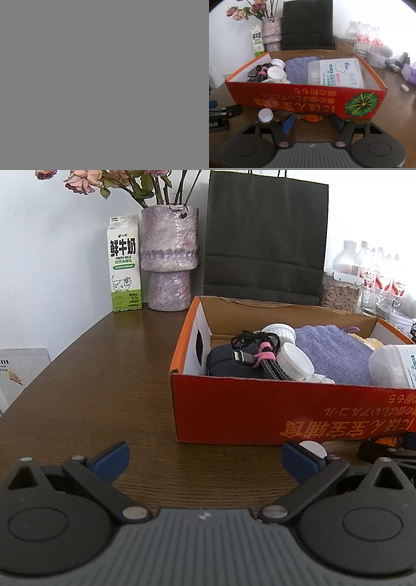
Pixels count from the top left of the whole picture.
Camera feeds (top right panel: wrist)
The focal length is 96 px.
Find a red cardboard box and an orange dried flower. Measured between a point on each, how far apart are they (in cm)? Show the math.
Red cardboard box: at (299, 98), depth ≈ 14.6 cm
Orange dried flower: at (312, 117), depth ≈ 16.1 cm
Offset in the image plane ≈ 4.0 cm
Depth offset = 16.1 − 14.6 = 1.5 cm
Total distance = √(offset in the image plane² + depth offset²) = √(4.0² + 1.5²) = 4.3 cm
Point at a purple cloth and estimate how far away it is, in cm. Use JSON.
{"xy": [298, 70], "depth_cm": 22.0}
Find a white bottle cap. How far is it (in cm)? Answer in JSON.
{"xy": [265, 115], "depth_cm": 16.2}
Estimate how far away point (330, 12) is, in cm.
31.0
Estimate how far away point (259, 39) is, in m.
0.45
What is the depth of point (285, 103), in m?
0.16
